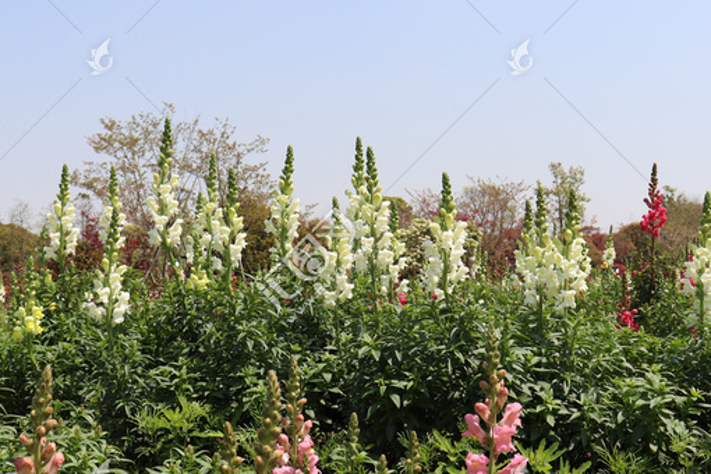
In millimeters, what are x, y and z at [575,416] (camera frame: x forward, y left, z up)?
(5161, -1525, -1254)

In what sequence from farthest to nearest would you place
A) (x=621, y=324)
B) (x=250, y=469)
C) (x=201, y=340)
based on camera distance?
(x=621, y=324), (x=201, y=340), (x=250, y=469)

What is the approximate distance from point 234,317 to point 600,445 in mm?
3081

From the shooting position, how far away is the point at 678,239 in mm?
24078

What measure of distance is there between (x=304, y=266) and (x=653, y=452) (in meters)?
3.78

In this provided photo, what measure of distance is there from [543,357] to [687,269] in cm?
231

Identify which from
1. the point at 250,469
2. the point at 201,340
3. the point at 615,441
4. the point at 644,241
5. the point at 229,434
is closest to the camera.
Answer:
the point at 229,434

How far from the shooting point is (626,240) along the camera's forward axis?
26763 millimetres

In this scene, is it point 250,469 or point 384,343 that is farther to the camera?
point 384,343

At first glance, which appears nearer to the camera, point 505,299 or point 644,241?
point 505,299

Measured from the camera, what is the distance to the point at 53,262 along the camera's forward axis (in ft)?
42.7

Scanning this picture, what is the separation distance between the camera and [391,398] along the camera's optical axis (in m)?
5.39

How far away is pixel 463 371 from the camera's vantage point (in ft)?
18.4

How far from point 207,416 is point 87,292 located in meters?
2.82

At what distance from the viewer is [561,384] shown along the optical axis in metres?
5.50

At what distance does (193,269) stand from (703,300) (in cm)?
499

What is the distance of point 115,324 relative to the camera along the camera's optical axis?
22.3ft

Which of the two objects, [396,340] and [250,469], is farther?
[396,340]

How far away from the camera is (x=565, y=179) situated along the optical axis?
3047cm

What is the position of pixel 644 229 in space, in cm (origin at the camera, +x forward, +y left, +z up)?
(848, -325, 8)

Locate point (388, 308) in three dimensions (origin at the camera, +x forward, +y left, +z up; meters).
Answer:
(6.43, -0.28, -0.64)

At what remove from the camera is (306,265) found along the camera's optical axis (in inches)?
300

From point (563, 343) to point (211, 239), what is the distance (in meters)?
3.67
